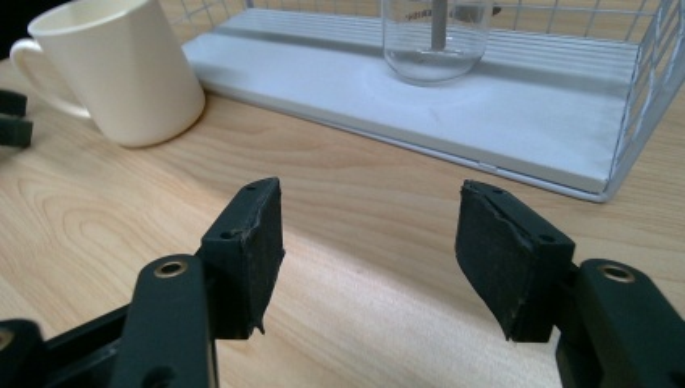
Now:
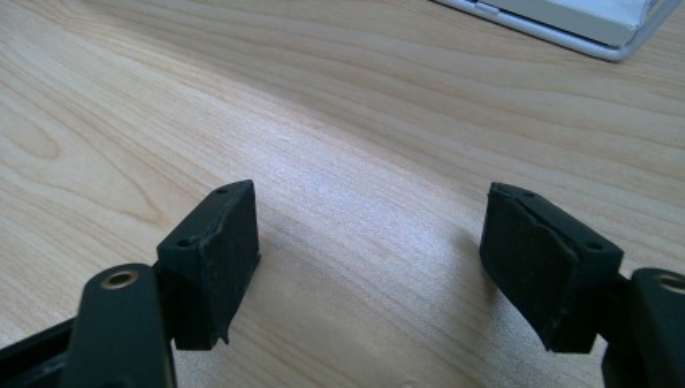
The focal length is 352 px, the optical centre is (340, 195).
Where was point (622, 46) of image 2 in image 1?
[601, 192]
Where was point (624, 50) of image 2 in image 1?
[603, 195]
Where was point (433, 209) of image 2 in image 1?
[452, 339]
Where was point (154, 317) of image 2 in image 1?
on the gripper
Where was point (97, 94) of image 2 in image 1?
hidden
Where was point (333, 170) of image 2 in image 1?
[373, 307]
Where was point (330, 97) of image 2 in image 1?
[369, 246]
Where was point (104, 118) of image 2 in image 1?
hidden
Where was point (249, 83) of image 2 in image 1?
[310, 237]
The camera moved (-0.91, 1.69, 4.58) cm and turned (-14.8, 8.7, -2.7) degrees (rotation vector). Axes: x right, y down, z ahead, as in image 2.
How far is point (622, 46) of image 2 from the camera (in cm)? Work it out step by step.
Same point in image 1: (601, 192)
Lens distortion: small
With the camera's turn undone = (601, 192) rotated by (14.8, -8.7, 2.7) degrees = (534, 114)
Shift in x = 534 - 622 = -88 px
Pixels from centre = 534 - 340 = 194 px
Depth = (focal length * move right - pixels from centre * move ahead) / shift = (352 * (-0.91) - 194 * 4.58) / (-88) = (-320.32 - 888.52) / (-88) = -1208.84 / (-88) = 13.7 cm
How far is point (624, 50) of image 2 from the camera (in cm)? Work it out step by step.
Same point in image 1: (603, 195)
Lens distortion: small
With the camera's turn undone = (603, 195) rotated by (14.8, -8.7, 2.7) degrees = (535, 117)
Shift in x = 535 - 624 = -89 px
Pixels from centre = 535 - 340 = 195 px
Depth = (focal length * move right - pixels from centre * move ahead) / shift = (352 * (-0.91) - 195 * 4.58) / (-89) = (-320.32 - 893.1) / (-89) = -1213.42 / (-89) = 13.6 cm
